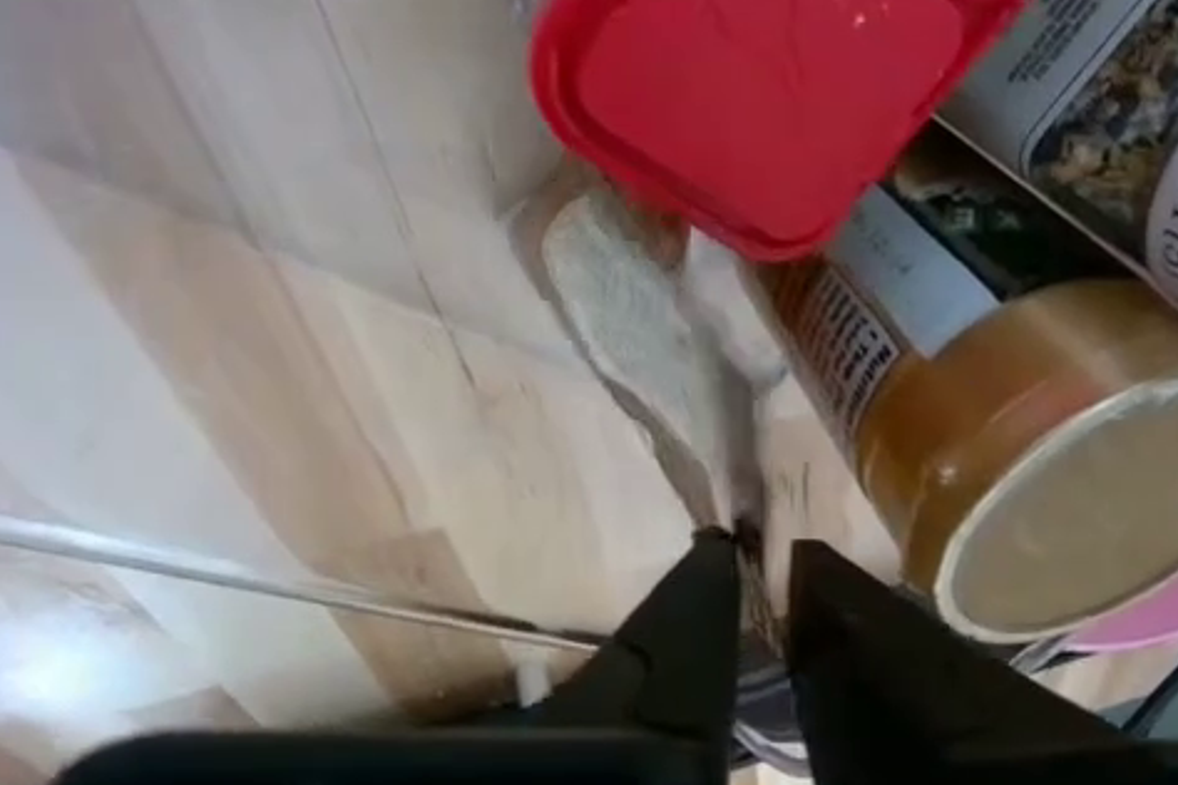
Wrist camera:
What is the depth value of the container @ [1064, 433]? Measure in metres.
0.11 m, roughly.
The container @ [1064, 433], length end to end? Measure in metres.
That's around 0.08 m.
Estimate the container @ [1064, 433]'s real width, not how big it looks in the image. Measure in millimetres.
51 mm, roughly.
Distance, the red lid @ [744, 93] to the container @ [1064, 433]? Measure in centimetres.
Straight line: 6 cm.
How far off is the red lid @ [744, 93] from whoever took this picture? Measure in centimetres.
Somewhere near 9 cm.
